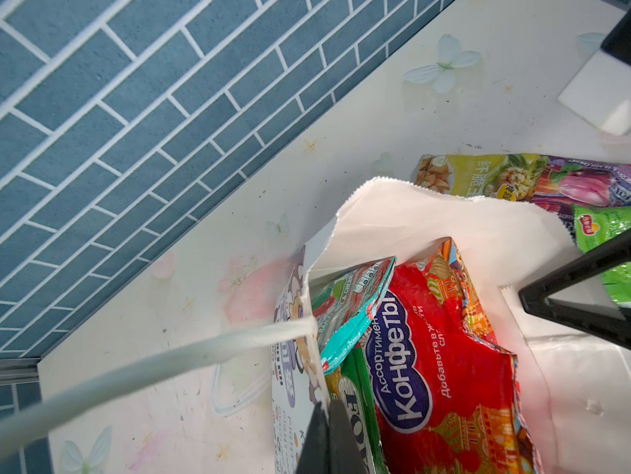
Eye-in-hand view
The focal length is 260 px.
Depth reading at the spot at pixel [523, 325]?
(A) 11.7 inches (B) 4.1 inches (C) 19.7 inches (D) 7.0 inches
D
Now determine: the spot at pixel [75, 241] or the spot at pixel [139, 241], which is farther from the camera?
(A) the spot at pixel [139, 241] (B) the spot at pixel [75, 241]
A
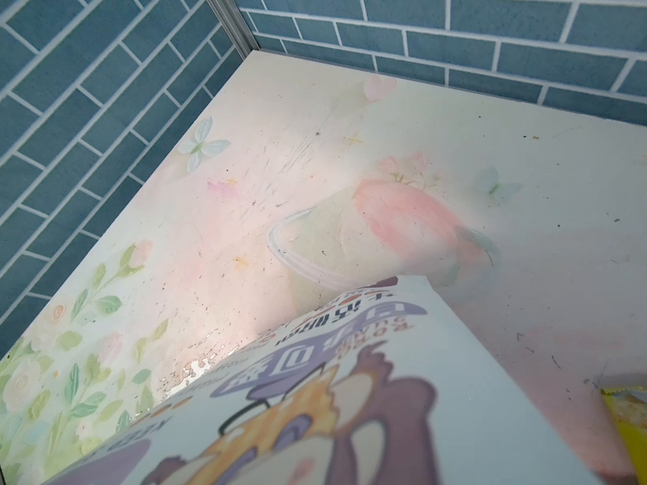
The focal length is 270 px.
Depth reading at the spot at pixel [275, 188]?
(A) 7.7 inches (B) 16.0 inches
B
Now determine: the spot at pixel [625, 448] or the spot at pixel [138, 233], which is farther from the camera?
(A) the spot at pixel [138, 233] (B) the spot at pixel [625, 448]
A
